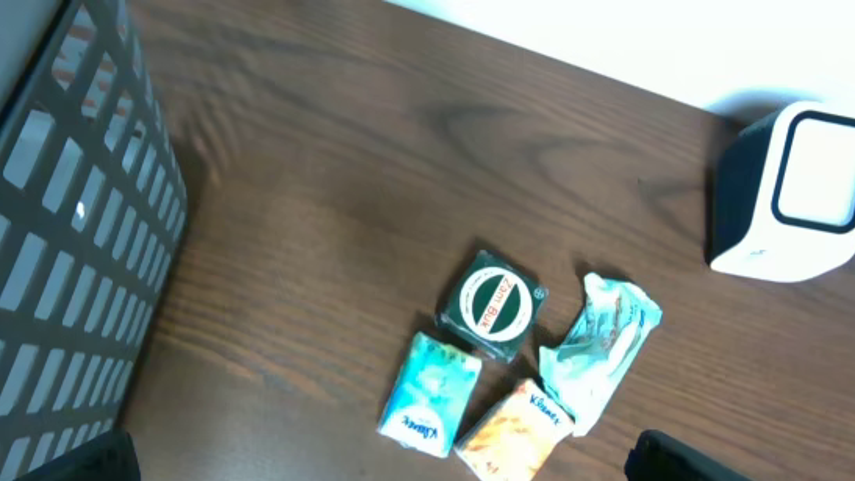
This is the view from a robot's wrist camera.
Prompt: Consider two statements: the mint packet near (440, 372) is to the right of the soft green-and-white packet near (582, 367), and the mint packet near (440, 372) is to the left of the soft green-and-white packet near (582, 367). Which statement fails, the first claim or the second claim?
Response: The first claim.

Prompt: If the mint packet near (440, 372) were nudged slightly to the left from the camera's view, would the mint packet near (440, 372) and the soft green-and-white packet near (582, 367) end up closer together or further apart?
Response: Further apart.

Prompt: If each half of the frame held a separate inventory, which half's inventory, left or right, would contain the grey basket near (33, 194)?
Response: Left.

